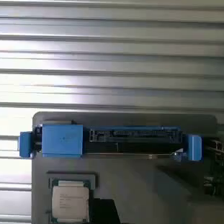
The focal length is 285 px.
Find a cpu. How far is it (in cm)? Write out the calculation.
Location: (69, 202)
Endpoints: (70, 186), (70, 223)
Size in the image = 223 - 186 = 37 px
True size ~ 4.2 cm
Distance = focal length * true size / size in the image = 285 * 4.2 / 37 = 32.4 cm
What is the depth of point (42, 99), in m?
0.339
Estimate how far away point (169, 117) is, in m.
0.333
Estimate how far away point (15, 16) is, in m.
0.335
